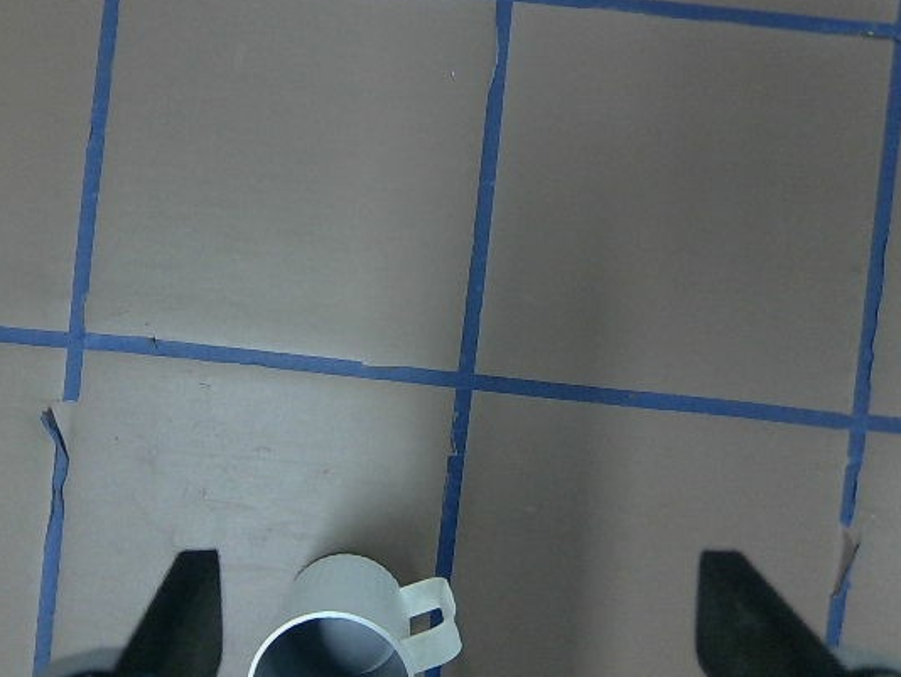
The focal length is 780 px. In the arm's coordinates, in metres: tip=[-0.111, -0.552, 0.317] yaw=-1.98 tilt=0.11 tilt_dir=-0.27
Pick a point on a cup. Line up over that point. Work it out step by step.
Cup: at (341, 639)
Going straight down, the gripper lands at: (422, 385)
Error right in the image ≈ -0.052 m
Error up in the image ≈ -0.154 m
Image right, in the arm's axes = (cos(yaw), sin(yaw)) = (cos(-1.98), sin(-1.98)) = (-0.398, -0.917)
Image up, in the arm's axes = (-sin(yaw), cos(yaw)) = (0.917, -0.398)
Move = error right * image right + error up * image up = -0.052 * (-0.398, -0.917) + (-0.154) * (0.917, -0.398) = (-0.121, 0.109) m
New position = tip + move = (-0.111, -0.552) + (-0.121, 0.109) = (-0.232, -0.443) m
Distance to move = sqrt((-0.121)^2 + 0.109^2) = 0.163 m
Lined up already (within 0.02 m)? 0.163 >= 0.02, so no
